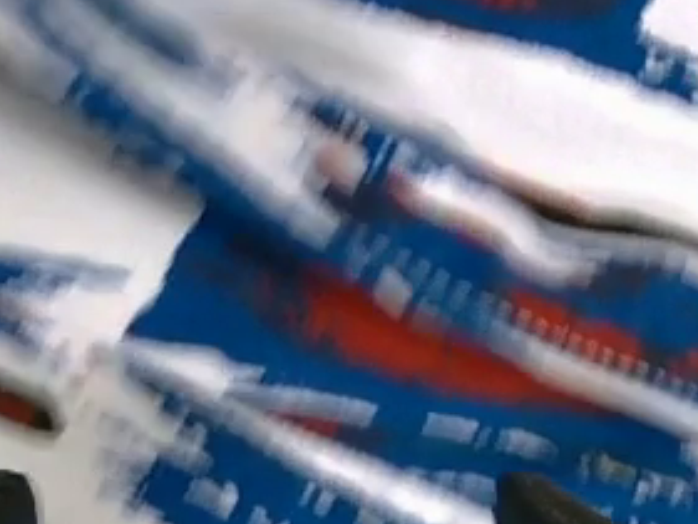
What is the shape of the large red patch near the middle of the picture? It is a long, curved streak that tapers toward its ends.
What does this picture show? It is a blurry close-up of a crumpled, shiny-looking material with blue, white and red areas, with dark gripper tips at the bottom edge.
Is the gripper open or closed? It is open.
In this picture, how far from the camera is the spot at (319,224)? It's 19.5 centimeters away.
the depth at the surface at (301,147)? 18.9 centimeters from the camera.
Who's closer to the camera, the surface at (194,269) or the surface at (403,512)? The surface at (194,269) is the nearer one.
